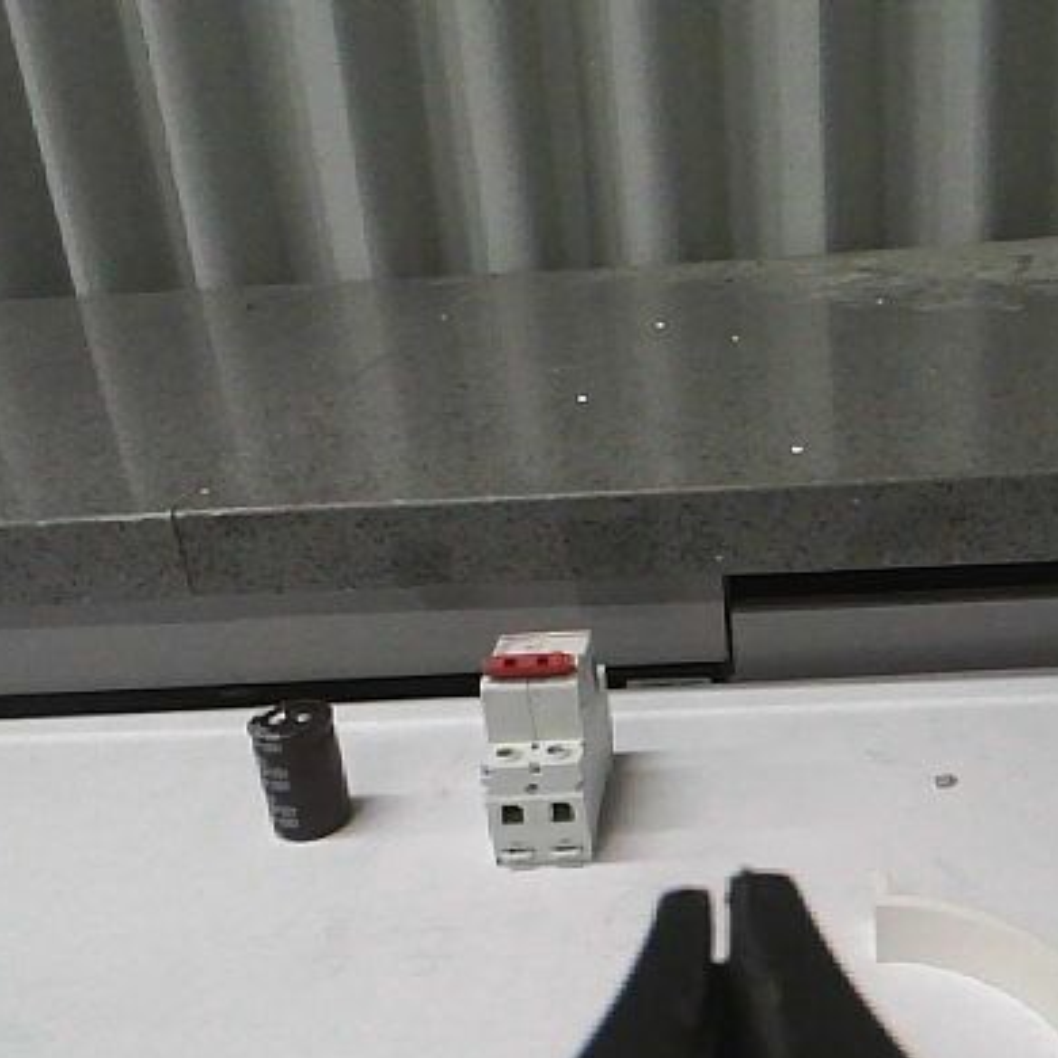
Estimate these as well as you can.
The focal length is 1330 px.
- distance camera to the small black cylinder: 49.0 centimeters
- the small black cylinder length estimate: 5.1 centimeters
